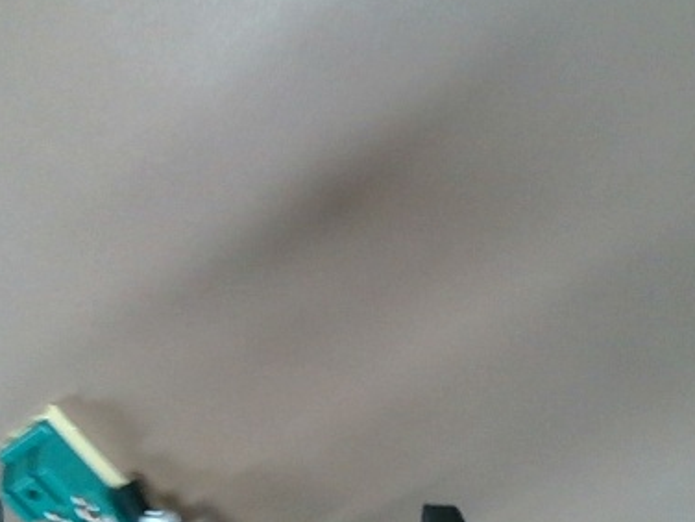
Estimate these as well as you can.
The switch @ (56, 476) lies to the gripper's left.
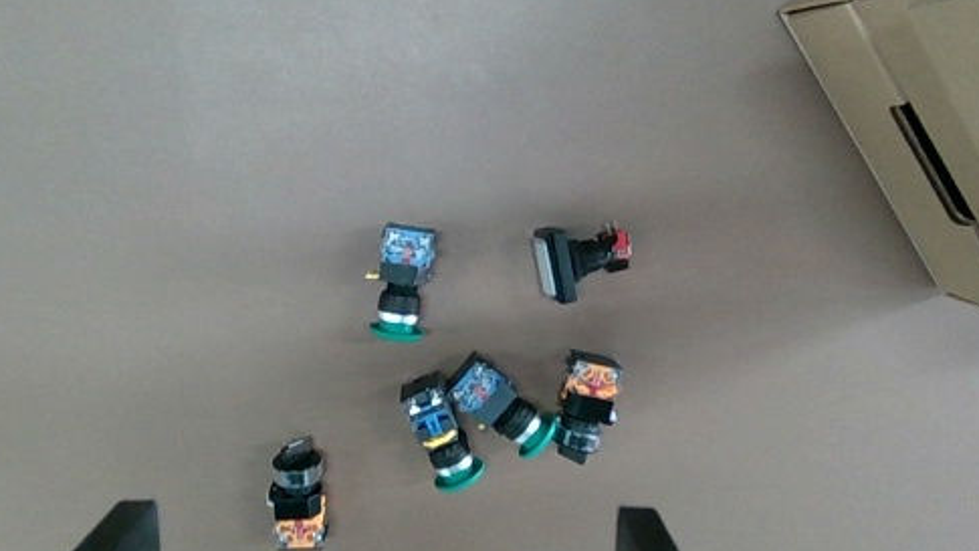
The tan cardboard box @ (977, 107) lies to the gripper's right.
